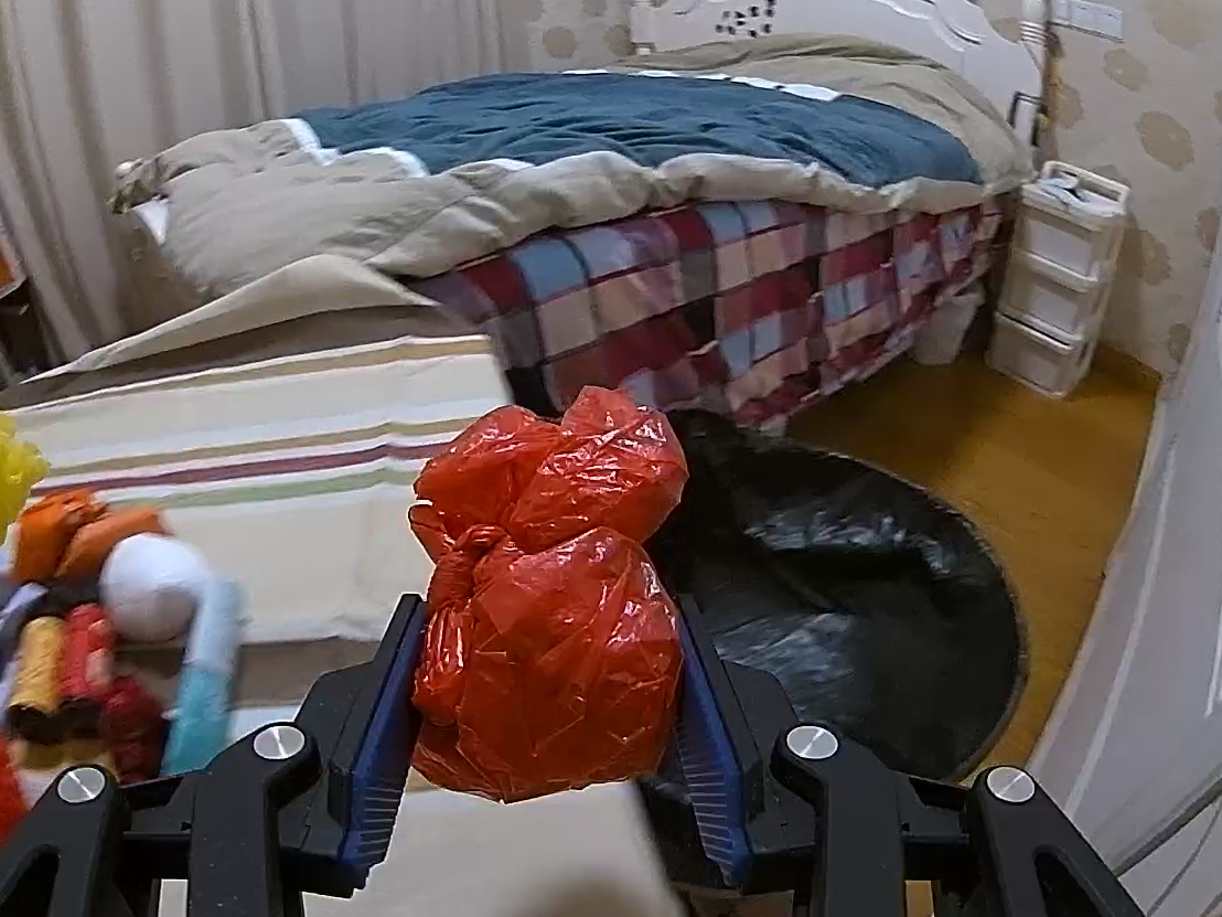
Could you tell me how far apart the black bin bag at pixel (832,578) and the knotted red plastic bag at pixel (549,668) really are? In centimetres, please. As the crow flies, the black bin bag at pixel (832,578) to the knotted red plastic bag at pixel (549,668) is 37 cm.
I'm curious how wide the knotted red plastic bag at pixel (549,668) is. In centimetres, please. The physical width of the knotted red plastic bag at pixel (549,668) comes out to 4 cm.
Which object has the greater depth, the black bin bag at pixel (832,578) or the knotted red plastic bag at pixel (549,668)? Comparing the knotted red plastic bag at pixel (549,668) and the black bin bag at pixel (832,578), the more distant object is the black bin bag.
